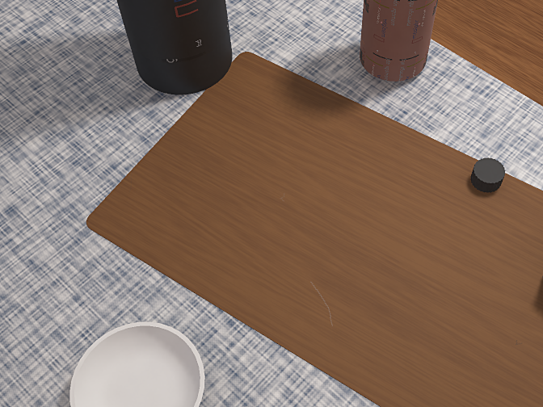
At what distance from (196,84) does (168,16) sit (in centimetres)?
8.2

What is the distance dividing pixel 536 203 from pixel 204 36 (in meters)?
0.300

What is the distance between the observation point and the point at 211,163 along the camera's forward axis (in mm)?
611

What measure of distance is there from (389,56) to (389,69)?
0.051 feet

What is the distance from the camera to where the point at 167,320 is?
538 mm

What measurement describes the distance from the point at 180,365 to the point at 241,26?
0.337m

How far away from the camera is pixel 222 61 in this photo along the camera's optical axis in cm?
64.7

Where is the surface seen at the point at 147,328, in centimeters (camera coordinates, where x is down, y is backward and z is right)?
(8.7, -51.7, -8.7)

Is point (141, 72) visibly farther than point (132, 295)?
Yes

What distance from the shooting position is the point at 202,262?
561 millimetres

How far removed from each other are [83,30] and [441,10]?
1.081 m

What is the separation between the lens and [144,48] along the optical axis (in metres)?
0.614

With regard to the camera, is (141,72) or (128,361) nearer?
(128,361)

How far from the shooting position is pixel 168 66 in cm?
62.3

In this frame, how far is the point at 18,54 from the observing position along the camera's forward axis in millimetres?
689

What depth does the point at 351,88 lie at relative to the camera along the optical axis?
2.129 ft

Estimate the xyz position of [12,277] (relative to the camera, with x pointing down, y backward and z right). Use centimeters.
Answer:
(5.6, -56.3, -19.6)

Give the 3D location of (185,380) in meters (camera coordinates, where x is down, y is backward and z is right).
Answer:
(0.122, -0.506, -0.059)

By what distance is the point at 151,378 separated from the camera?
1.675 ft

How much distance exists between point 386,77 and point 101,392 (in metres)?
0.350
